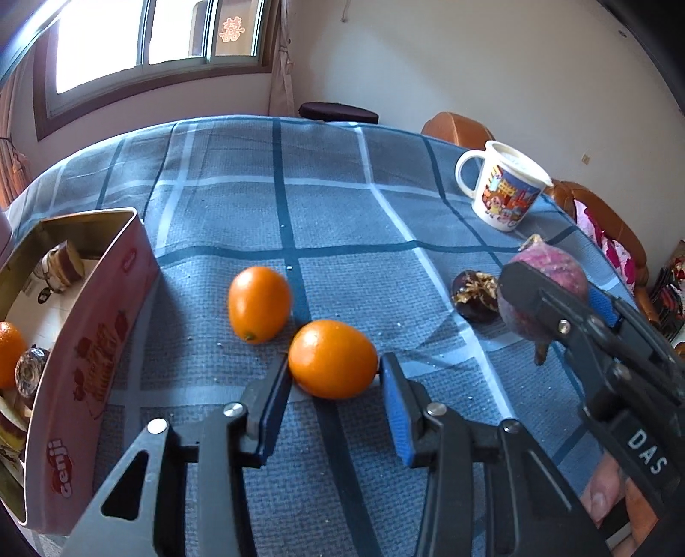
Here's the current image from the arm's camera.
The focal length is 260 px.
Kindly provide the distance between the dark shrivelled fruit at (476, 296) and the checked tablecloth at (343, 214). (in inches) Round it. Leave out the unit.
Answer: 5
For pixel (375, 181) and the dark shrivelled fruit at (476, 296), whose distance to the camera is larger?
Answer: pixel (375, 181)
Please report the distance between the lens and pixel (265, 345). (in inches) Round it. Leave out the unit.
Answer: 5
How far does the checked tablecloth at (343, 214) lie from the point of view of this shot, in inches? Round it. Leave out the unit.
Answer: 9
Which lies at a shorter distance from the camera: pixel (479, 365) or pixel (341, 415)?
Answer: pixel (341, 415)
Between pixel (360, 96) and pixel (166, 224), what's closest to the camera?
Answer: pixel (166, 224)
